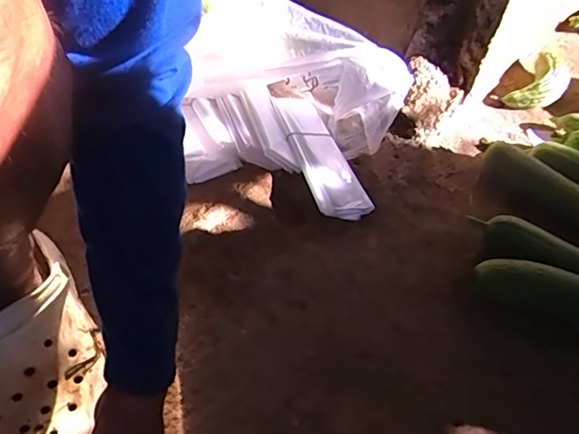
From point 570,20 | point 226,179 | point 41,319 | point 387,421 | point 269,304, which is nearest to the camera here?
point 41,319

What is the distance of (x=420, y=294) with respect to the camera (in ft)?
1.896

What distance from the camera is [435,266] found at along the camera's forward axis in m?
0.592

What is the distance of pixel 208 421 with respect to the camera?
466mm

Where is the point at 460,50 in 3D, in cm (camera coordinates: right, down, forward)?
(24.7, -24.2, 72.1)

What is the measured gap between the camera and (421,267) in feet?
1.948

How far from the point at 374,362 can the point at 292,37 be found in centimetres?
46.0

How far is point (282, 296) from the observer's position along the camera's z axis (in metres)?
0.556

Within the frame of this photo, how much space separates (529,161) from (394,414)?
39.6cm

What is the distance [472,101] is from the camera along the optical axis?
0.810 metres

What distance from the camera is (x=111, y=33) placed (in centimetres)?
28.5

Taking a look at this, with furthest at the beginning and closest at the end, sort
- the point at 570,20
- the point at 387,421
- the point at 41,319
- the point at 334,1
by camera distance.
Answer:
the point at 570,20 > the point at 334,1 > the point at 387,421 > the point at 41,319

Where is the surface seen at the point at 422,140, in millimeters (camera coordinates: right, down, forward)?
(199, -115, 749)

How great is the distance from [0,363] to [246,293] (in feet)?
0.803

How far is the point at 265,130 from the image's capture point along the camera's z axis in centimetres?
66.1

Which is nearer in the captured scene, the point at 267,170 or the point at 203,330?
the point at 203,330

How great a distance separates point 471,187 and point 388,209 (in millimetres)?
136

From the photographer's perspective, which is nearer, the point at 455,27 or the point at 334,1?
the point at 455,27

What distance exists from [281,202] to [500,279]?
27.7cm

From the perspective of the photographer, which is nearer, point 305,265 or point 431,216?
point 305,265

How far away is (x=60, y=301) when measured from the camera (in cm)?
46.0

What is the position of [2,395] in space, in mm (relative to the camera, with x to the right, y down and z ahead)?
(-241, 151, 412)

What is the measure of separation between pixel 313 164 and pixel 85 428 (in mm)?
411
